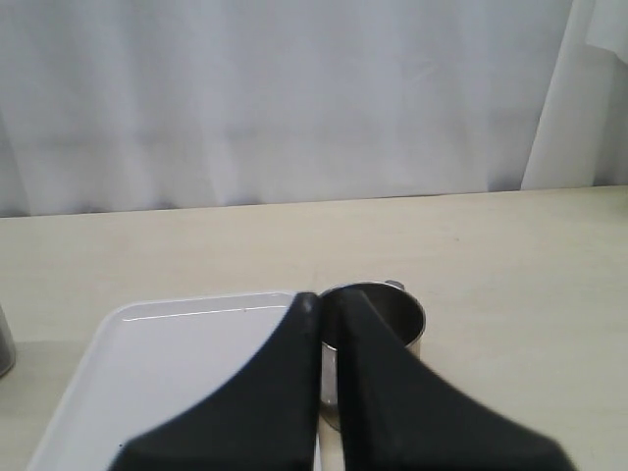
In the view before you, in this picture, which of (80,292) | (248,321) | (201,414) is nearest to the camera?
(201,414)

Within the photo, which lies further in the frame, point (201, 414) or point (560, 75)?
point (560, 75)

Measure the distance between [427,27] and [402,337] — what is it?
432mm

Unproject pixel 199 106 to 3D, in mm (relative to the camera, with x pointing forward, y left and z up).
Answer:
(670, 157, 152)

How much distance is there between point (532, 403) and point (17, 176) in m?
0.717

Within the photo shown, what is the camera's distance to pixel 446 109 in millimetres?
687

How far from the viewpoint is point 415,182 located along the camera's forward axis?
0.742 metres

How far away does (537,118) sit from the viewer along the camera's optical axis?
70.1cm

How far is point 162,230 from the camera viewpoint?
2.234 feet

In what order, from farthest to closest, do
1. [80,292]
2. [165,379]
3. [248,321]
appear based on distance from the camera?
[80,292]
[248,321]
[165,379]

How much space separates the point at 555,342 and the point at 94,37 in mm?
630

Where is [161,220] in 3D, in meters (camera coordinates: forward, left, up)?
(0.711, 0.222, -0.006)

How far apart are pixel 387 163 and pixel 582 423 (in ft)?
1.447

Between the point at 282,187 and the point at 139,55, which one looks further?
the point at 282,187

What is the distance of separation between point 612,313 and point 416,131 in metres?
0.344

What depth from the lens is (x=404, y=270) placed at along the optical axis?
0.558 metres

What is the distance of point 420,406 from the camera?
6.6 cm

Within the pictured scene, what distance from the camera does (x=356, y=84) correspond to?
66.3cm

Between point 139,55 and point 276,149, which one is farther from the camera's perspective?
point 276,149

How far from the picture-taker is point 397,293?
0.379 metres

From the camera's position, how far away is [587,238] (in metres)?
0.611

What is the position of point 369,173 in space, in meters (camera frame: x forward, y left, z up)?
(0.731, -0.085, 0.065)

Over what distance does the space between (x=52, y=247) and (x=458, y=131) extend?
0.584 m
